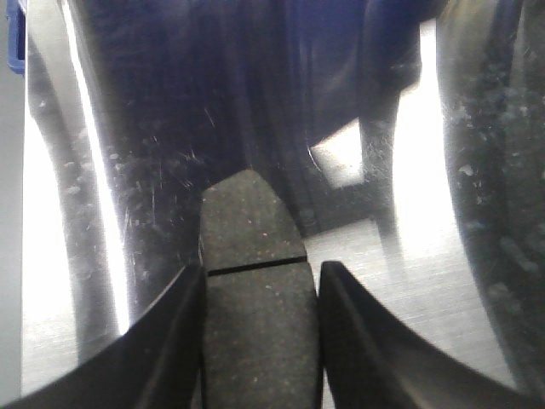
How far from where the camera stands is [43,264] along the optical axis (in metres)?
0.295

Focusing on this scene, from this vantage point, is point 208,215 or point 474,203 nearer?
point 208,215

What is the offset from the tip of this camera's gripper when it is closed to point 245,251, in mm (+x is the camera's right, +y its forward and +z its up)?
(-5, 5, 10)

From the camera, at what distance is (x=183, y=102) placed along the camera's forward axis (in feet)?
1.167

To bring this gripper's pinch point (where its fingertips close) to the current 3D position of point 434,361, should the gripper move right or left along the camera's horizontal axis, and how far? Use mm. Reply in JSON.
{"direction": "right", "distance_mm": 29}

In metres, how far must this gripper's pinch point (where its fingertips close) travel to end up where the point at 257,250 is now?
0.012

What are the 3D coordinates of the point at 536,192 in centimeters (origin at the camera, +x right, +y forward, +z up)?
(22.1, 34.0, -0.5)

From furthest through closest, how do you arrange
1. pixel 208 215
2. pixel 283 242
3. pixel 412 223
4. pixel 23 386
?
pixel 412 223 > pixel 23 386 > pixel 208 215 > pixel 283 242

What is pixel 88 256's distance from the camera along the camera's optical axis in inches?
11.67

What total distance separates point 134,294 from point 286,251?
0.199 meters

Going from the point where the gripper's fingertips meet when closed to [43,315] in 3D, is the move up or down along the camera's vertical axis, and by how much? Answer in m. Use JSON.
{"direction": "down", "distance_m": 0.057}

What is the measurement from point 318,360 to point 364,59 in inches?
12.85

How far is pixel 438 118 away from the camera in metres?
0.368

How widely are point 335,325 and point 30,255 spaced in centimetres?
26.8

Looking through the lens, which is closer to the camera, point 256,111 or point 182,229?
point 182,229

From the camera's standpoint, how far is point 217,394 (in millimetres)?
99

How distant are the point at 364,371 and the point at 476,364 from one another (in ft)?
0.822

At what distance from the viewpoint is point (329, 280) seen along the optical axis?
0.105m

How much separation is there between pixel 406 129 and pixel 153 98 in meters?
0.217

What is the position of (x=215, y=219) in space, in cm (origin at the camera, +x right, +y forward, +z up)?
(-1.8, 16.0, -1.3)

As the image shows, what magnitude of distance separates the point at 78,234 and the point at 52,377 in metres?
0.093

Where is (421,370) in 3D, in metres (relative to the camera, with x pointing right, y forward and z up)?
(0.026, 0.067, -0.029)

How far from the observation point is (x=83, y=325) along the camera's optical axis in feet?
0.913

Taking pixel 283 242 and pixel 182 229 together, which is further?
pixel 182 229

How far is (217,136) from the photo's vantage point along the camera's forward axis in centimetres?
34.3

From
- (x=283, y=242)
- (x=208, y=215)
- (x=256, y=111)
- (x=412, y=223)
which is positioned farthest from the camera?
(x=256, y=111)

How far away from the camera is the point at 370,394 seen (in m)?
0.075
